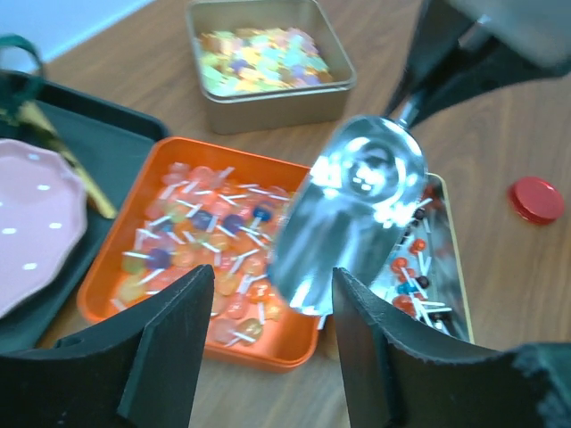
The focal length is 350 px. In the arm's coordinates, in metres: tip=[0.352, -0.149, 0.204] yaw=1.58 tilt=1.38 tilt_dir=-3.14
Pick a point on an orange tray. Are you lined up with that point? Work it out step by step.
Orange tray: pixel (286, 345)
Going straight down, the gripper lands at: (266, 352)
Offset right in the picture ≈ 0.019 m
Offset up in the picture ≈ 0.006 m
Picture right, in the arm's axes = (cos(yaw), sin(yaw)) = (cos(1.58), sin(1.58)) = (-0.009, 1.000)
Picture up, in the arm's axes = (-sin(yaw), cos(yaw)) = (-1.000, -0.009)
Move = offset right × picture right + offset up × picture up = 0.019 × (-0.009, 1.000) + 0.006 × (-1.000, -0.009) = (-0.006, 0.019) m
New position = tip + move = (0.352, -0.149) + (-0.006, 0.019) = (0.346, -0.130) m
Distance to move = √((-0.006)² + 0.019²) = 0.01992 m
Lined up (within 0.02 m)? 0.01992 < 0.02, so yes
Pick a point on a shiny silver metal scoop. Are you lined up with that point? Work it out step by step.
Shiny silver metal scoop: pixel (353, 207)
Going straight down, the gripper lands at: (266, 352)
Offset right in the picture ≈ 0.044 m
Offset up in the picture ≈ 0.049 m
Picture right, in the arm's axes = (cos(yaw), sin(yaw)) = (cos(1.58), sin(1.58)) = (-0.009, 1.000)
Picture up, in the arm's axes = (-sin(yaw), cos(yaw)) = (-1.000, -0.009)
Move = offset right × picture right + offset up × picture up = 0.044 × (-0.009, 1.000) + 0.049 × (-1.000, -0.009) = (-0.049, 0.044) m
New position = tip + move = (0.352, -0.149) + (-0.049, 0.044) = (0.303, -0.105) m
Distance to move = √((-0.049)² + 0.044²) = 0.066 m
Lined up (within 0.02 m)? 0.066 ≥ 0.02, so no
